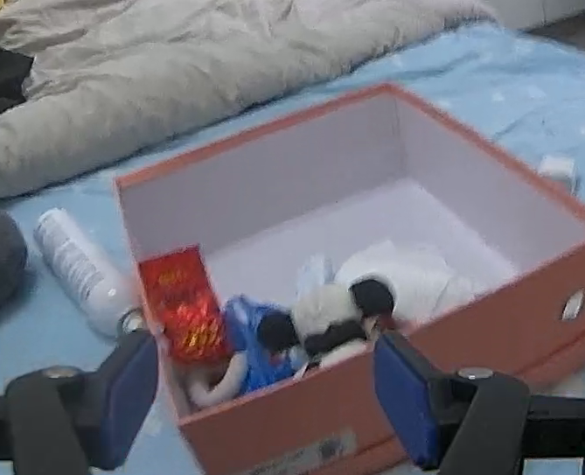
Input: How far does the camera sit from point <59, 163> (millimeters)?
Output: 849 mm
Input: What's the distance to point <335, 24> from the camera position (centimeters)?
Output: 104.9 cm
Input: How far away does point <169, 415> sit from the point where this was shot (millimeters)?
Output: 512 mm
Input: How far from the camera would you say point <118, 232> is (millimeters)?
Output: 749 mm
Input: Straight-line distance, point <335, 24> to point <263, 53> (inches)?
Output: 7.3 in
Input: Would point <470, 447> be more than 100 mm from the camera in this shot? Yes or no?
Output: no
